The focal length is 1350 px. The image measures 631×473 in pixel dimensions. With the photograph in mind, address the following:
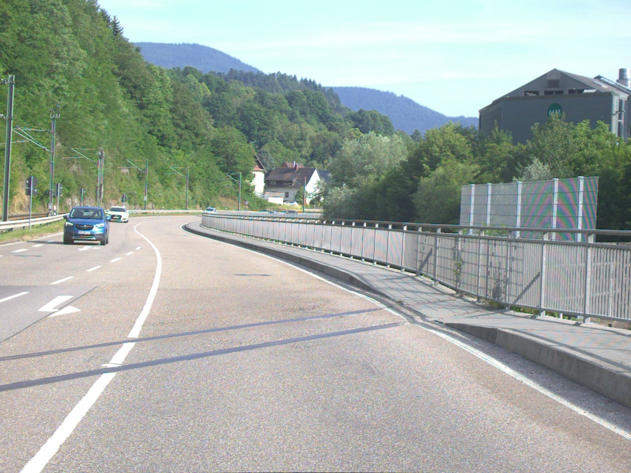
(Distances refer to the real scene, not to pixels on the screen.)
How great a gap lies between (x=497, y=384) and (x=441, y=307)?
951 cm

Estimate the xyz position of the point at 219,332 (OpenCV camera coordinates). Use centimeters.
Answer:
(-120, 119, 1688)

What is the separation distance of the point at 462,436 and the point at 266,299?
528 inches

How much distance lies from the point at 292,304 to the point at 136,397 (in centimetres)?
1067

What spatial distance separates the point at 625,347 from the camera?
14.0 meters

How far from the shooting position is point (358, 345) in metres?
15.7

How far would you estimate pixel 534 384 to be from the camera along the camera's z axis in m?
12.4

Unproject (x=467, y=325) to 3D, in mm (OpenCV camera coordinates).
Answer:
(2034, 1179, 18064)

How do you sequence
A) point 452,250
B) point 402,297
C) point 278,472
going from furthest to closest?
point 452,250 > point 402,297 > point 278,472

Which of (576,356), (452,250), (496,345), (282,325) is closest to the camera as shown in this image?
(576,356)

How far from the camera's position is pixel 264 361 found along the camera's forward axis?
1392cm

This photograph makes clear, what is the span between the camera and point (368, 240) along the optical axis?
4045 centimetres

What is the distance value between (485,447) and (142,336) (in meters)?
7.75

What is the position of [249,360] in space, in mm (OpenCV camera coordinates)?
(-693, 1284, 14127)

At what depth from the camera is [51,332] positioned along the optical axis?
1646 cm

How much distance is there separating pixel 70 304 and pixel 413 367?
28.4ft

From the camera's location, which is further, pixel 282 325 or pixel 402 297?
pixel 402 297

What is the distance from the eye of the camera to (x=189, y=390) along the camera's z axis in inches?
464

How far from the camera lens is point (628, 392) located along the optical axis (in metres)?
11.2

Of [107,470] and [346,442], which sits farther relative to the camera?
[346,442]

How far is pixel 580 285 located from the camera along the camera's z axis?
1856 centimetres

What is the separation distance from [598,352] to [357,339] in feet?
12.2
